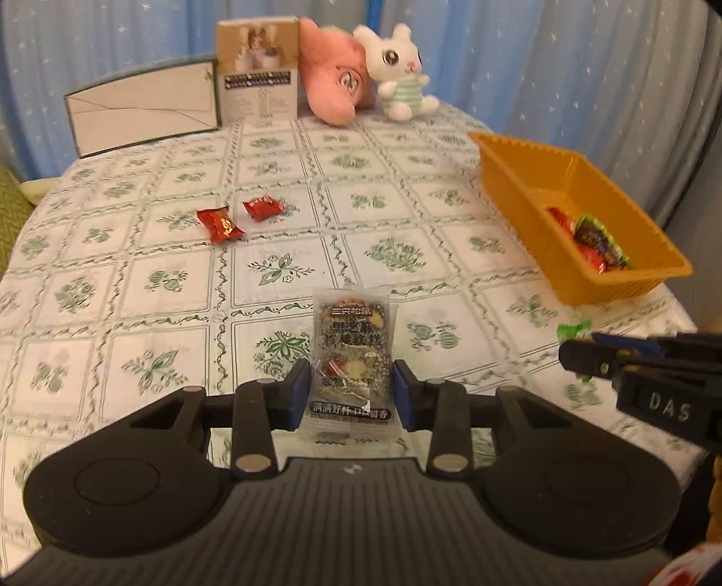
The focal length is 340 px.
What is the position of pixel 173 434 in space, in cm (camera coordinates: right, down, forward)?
(-4.2, 3.5, 6.6)

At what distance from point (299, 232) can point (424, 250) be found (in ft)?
0.38

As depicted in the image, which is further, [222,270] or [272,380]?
[222,270]

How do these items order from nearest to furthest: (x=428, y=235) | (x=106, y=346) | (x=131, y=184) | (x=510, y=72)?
(x=106, y=346) → (x=428, y=235) → (x=131, y=184) → (x=510, y=72)

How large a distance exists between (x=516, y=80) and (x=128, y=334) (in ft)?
3.23

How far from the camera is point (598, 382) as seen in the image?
8.39 inches

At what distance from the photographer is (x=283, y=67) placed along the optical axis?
455mm

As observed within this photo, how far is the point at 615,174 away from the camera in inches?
33.48

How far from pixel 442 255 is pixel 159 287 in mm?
251

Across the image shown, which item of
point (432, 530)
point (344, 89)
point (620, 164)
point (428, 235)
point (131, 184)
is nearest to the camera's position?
point (432, 530)

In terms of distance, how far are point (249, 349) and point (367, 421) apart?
0.12 m

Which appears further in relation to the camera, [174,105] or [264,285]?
[174,105]

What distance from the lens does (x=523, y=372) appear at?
0.22 metres

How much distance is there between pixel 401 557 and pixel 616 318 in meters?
0.34

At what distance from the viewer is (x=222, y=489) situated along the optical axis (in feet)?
0.17

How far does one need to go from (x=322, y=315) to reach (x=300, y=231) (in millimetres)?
166

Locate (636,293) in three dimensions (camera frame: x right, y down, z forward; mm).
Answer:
(318, 9, 277)

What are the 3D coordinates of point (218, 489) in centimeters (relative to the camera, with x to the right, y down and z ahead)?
(-2.5, 3.8, 5.0)

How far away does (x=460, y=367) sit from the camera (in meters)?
0.22

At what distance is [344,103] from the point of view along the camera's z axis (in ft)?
1.56

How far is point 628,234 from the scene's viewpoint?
322mm

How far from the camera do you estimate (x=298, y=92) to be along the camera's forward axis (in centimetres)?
50.8

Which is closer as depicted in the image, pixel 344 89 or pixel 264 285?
pixel 264 285
